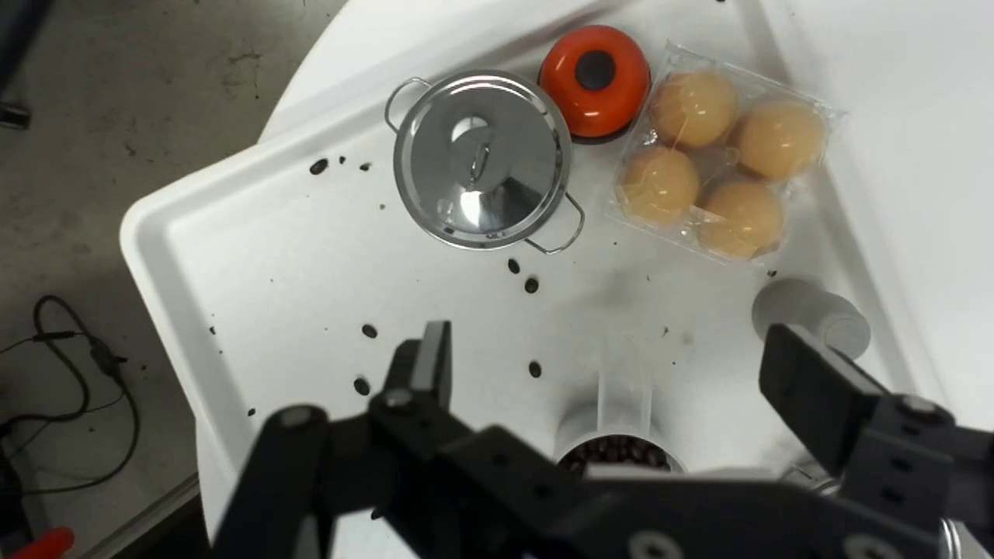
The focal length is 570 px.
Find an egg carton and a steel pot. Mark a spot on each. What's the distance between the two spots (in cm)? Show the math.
Egg carton: pixel (730, 134), depth ≈ 32.2 cm
Steel pot: pixel (481, 148), depth ≈ 31.2 cm
Gap in the image plane ≈ 14.0 cm
Depth gap = 32.2 - 31.2 = 1.0 cm
Straight-line distance = √(gap in the image plane² + depth gap²) = √(14.0² + 1.0²) = 14.0 cm
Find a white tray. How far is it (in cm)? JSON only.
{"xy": [270, 257], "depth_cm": 40.4}
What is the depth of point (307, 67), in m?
0.391
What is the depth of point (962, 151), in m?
0.346
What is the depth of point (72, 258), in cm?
129.4
